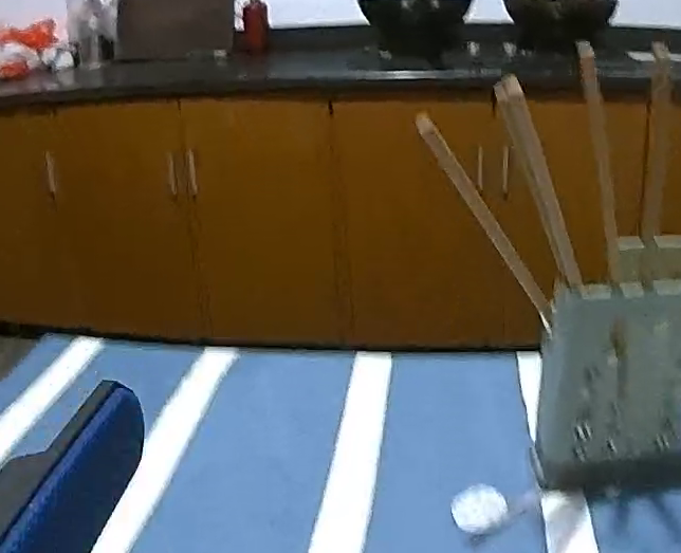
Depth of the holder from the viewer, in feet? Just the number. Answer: 1.1
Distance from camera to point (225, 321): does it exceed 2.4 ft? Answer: yes
